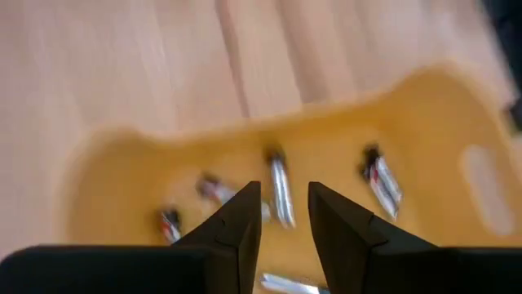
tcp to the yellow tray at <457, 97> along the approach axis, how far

For the fingertips to be even with the yellow tray at <457, 97>, the arm must advance 108 mm.

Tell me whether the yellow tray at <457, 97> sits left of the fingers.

Nope.

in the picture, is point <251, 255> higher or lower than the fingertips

In the picture, point <251, 255> appears lower than the fingertips.

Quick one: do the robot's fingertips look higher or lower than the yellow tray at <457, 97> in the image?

In the image, the robot's fingertips appear lower than the yellow tray at <457, 97>.

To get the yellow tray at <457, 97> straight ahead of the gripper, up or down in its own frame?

In gripper coordinates, pointing straight at the yellow tray at <457, 97> requires the gripper to move up.

